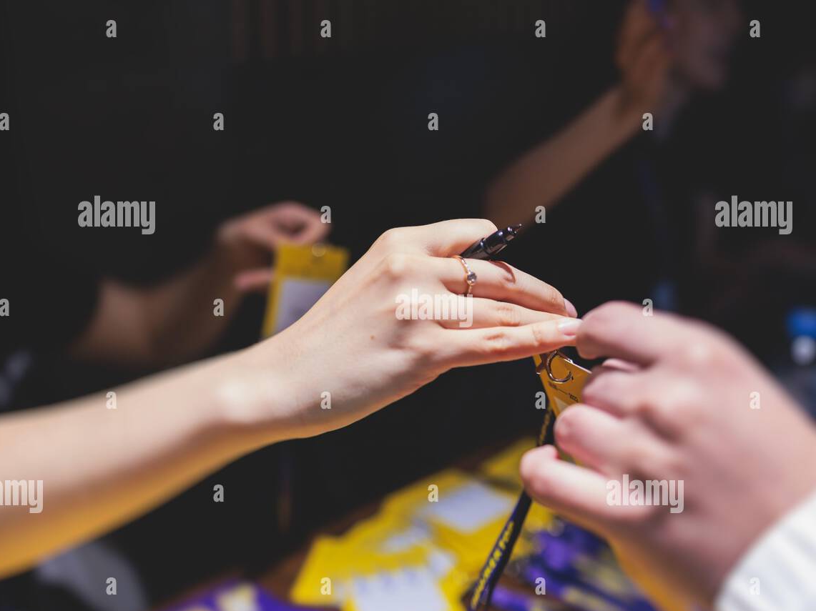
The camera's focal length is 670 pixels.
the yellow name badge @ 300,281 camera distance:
62 cm
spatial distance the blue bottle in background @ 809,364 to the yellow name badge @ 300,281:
63 cm
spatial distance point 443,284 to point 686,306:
51 cm
